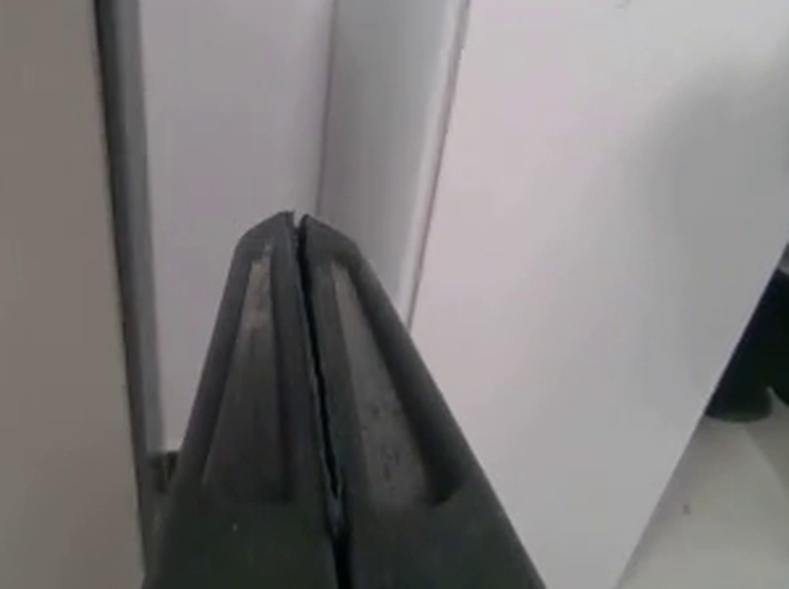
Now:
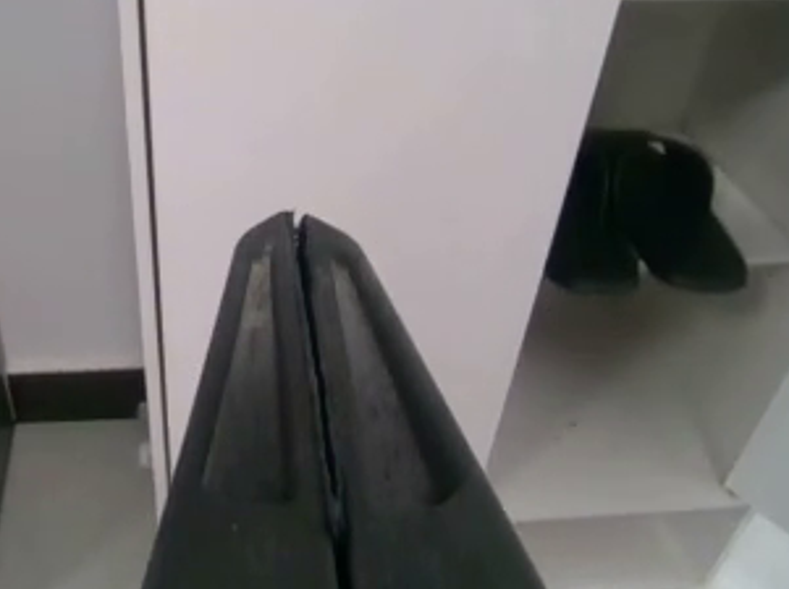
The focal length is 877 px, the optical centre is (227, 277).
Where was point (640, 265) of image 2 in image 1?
[773, 397]
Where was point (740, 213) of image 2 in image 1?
out of view
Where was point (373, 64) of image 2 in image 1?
[601, 275]
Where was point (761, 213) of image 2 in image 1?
out of view
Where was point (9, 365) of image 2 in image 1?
[172, 445]
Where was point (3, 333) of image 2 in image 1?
[171, 419]
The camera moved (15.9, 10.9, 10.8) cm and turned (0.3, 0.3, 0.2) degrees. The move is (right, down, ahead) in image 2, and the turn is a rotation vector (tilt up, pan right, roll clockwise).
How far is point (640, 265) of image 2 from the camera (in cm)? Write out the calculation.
Same point in image 1: (773, 397)
Lens distortion: small
Corrected for the turn = (773, 397) rotated by (-0.3, -0.3, -0.2) degrees = (767, 399)
Parallax in y = 399 − 265 = 134 px
Pixels from centre = 399 − 277 = 122 px
Depth = (focal length × move down − pixels from centre × move ahead) ÷ parallax = (877 × 10.9 − 122 × 10.8) ÷ 134 = (9559.3 − 1317.6) ÷ 134 = 8241.7 ÷ 134 = 61.5 cm
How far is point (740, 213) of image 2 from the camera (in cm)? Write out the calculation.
Same point in image 1: out of view, so can't triangulate
Estimated depth ≈ 68.4 cm
